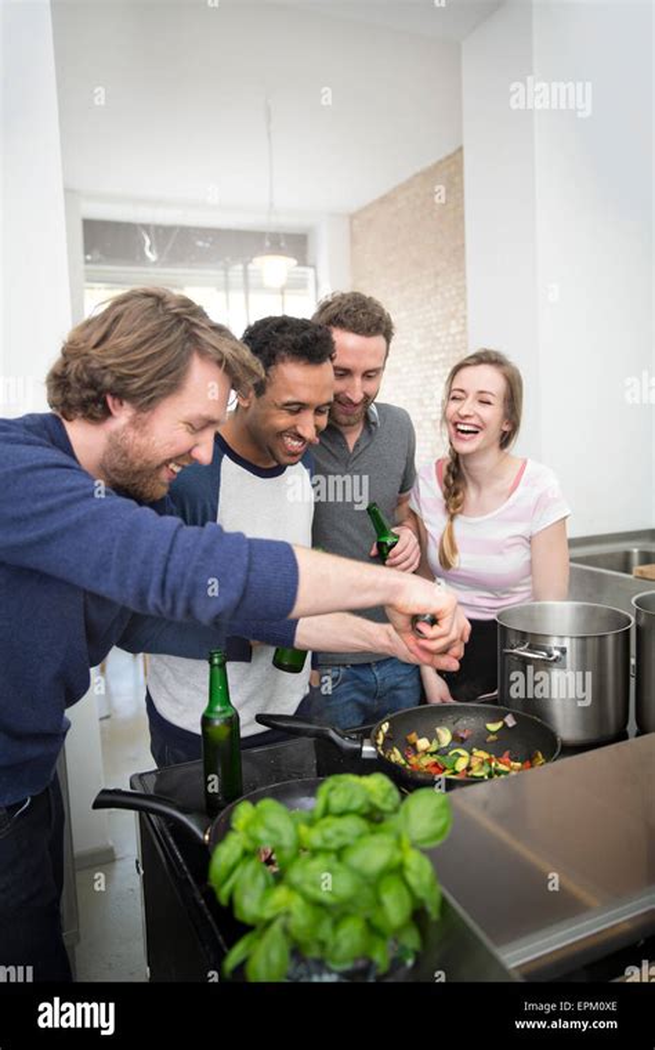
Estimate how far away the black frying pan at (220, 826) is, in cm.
98.0
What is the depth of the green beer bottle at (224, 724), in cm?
111.3
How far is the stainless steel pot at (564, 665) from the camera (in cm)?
119.3
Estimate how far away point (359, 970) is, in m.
0.583
